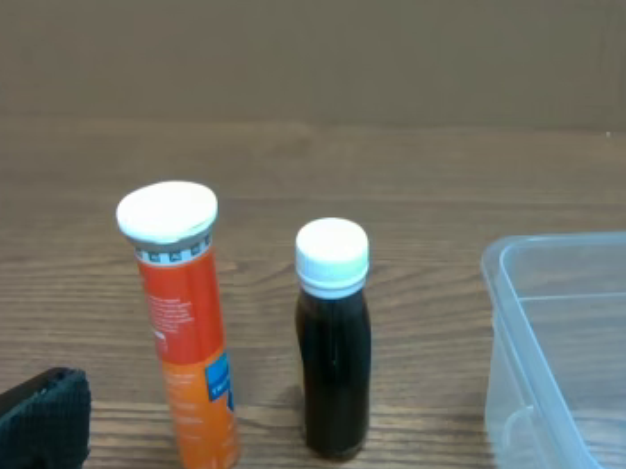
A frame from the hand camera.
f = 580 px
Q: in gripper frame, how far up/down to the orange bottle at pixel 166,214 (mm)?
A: down: 21
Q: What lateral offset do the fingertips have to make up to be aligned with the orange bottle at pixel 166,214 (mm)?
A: left: 67
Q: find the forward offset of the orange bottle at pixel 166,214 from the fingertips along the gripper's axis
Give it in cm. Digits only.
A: 10.5
